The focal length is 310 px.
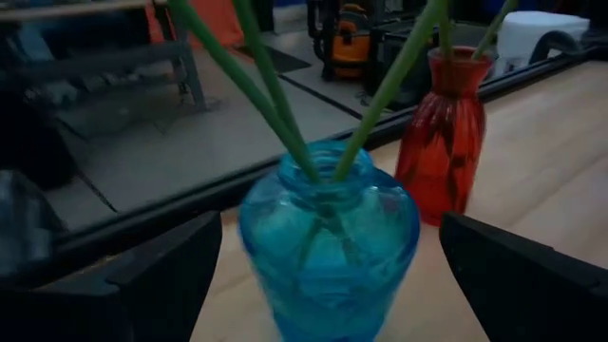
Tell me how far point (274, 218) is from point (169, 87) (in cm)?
311.2

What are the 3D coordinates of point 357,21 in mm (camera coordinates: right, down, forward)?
(440, -1297, 2604)

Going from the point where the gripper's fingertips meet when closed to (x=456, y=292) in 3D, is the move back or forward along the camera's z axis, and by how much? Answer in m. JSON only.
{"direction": "forward", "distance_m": 0.064}

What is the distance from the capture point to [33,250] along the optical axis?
180mm

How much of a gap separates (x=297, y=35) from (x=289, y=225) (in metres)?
4.784

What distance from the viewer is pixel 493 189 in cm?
24.6

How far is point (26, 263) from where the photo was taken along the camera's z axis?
0.178m

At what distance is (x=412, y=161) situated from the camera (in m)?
0.202

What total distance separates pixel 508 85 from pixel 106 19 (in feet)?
8.241

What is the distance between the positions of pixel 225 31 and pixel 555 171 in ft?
13.612

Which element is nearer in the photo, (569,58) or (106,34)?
(569,58)

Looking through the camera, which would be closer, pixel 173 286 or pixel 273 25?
pixel 173 286

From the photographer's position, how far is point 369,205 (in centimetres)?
11.1

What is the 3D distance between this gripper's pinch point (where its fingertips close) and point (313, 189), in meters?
0.017

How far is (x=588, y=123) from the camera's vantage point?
1.087ft

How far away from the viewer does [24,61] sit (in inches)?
72.07

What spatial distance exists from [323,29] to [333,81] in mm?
493

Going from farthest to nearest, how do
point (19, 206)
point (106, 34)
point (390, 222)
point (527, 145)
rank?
1. point (106, 34)
2. point (527, 145)
3. point (19, 206)
4. point (390, 222)

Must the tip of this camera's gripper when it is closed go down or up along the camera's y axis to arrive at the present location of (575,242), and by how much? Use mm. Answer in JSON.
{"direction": "down", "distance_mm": 26}

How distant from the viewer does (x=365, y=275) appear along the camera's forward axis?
4.17 inches

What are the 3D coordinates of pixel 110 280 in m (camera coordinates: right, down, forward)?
(-0.038, 0.021, 0.060)

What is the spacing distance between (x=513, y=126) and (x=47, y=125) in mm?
1918

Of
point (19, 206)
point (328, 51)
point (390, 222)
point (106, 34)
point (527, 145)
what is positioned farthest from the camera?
point (328, 51)

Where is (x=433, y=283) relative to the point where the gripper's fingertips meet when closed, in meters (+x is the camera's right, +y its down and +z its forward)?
(0.065, 0.045, 0.069)

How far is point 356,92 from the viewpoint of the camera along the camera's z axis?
103.59 inches

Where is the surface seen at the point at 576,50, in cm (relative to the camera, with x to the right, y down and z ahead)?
(40.3, -18.3, 45.4)

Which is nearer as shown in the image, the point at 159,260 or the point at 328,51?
the point at 159,260
